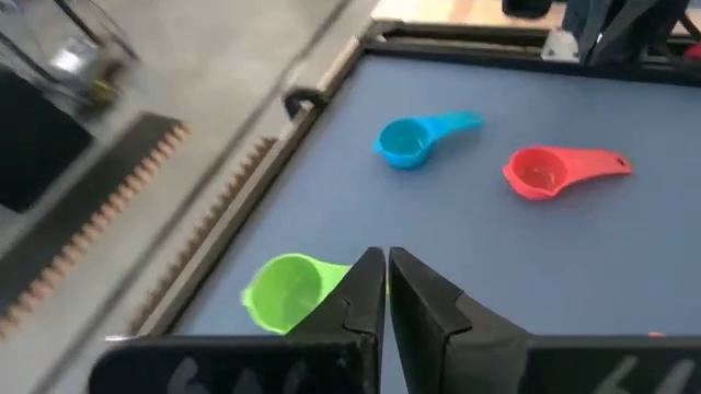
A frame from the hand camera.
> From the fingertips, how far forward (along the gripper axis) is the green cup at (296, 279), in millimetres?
Approx. 224 millimetres.
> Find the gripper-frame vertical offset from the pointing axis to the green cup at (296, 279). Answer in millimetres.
It's 150 millimetres down.
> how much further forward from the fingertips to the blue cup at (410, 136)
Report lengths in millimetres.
Still 344 millimetres.
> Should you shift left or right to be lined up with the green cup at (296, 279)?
It's left for the green cup at (296, 279).
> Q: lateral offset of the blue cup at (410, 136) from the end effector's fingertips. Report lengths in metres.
Roughly 0.059 metres right.
